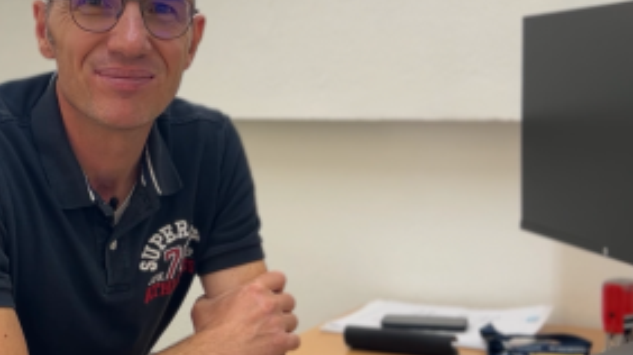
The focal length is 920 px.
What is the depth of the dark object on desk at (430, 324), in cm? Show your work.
Opposite edges: (381, 320), (468, 324)
True span ~ 17.5 cm
Apparent span = sqrt((468 - 381)**2 + (324 - 320)**2) = 87 px
Distance = focal length * true span / apparent span = 920 * 17.5 / 87 = 185.1 cm
